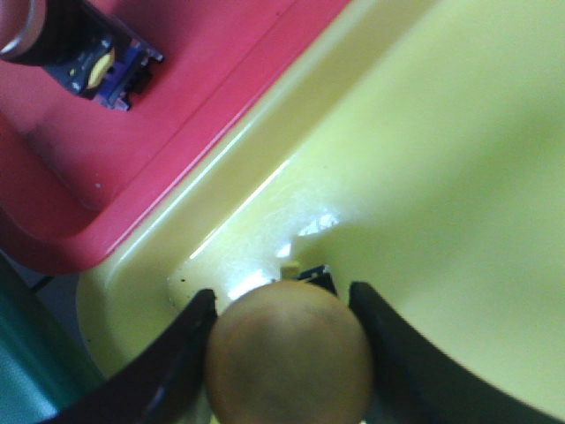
Does the robot need to move its hand up or down, as its camera sees things, to point at the yellow tray at pixel [399, 162]?

Up.

TCP to the red plastic tray at pixel [86, 168], side/vertical/depth components?

Left 92 mm / up 15 mm / forward 94 mm.

If the end effector travels 200 mm straight along where it's pointed, does it stop short of the yellow tray at pixel [399, 162]? Write 1 for yes and 0 for no.

0

How far to the side of the end effector does the yellow tray at pixel [399, 162] lie?

Right 43 mm.

